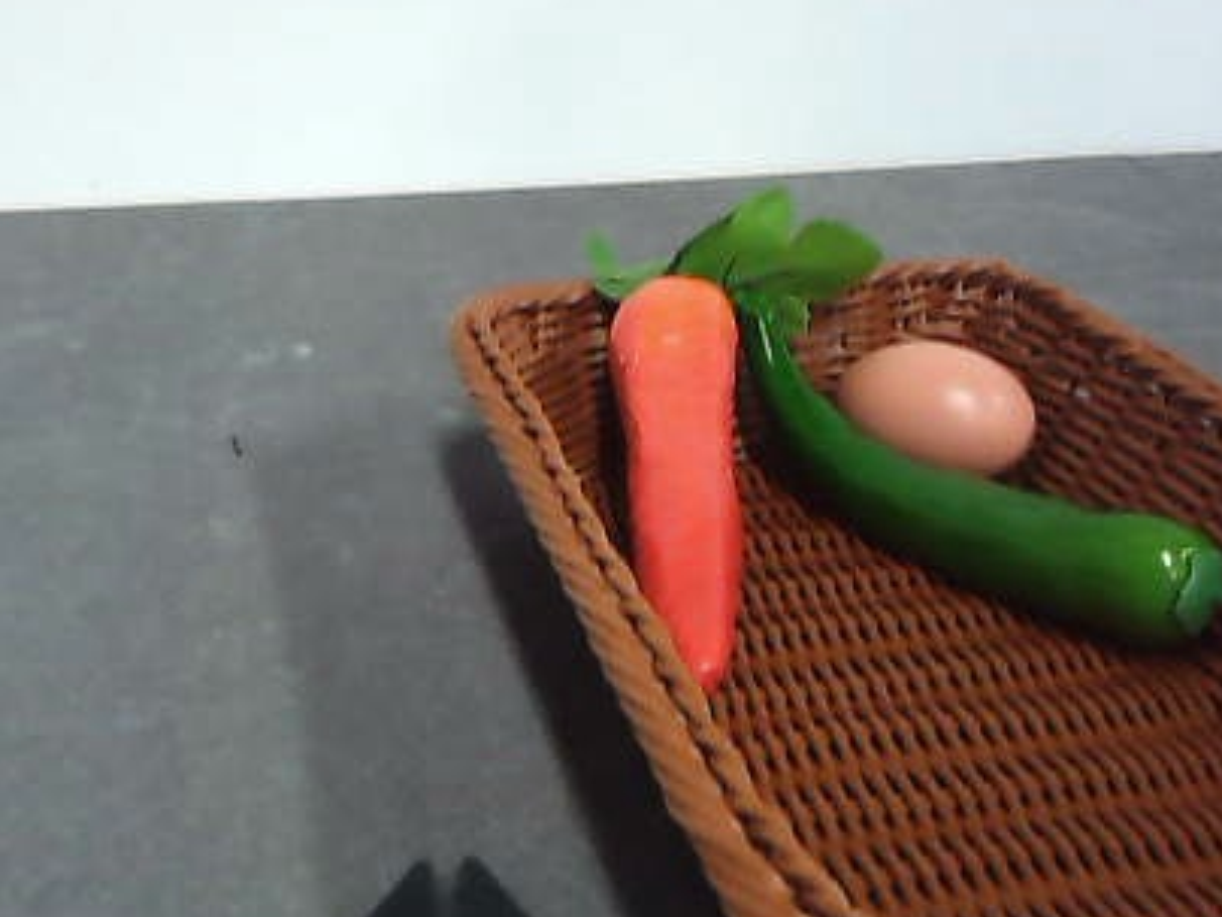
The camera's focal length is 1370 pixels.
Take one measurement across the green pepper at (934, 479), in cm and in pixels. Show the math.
Physical span ≈ 14.5 cm
Edges: (760, 383), (1202, 628)
Span in the image = √((1202 − 760)² + (628 − 383)²) = 505 px
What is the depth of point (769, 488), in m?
0.435
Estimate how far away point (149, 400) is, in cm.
52.3
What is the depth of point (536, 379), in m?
0.434
